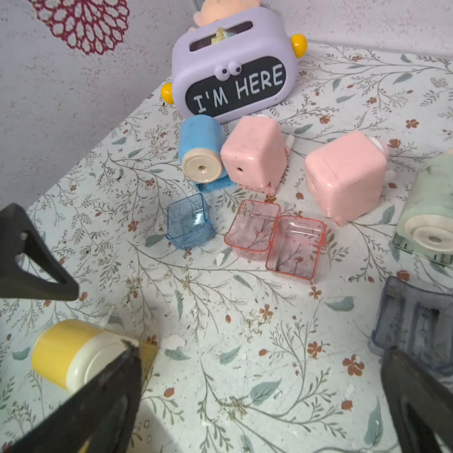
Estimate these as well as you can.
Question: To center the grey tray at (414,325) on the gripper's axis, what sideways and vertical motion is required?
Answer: Right: 13.5 cm, down: 9.3 cm.

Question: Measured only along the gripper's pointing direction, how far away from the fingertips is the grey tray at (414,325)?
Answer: About 10.5 cm.

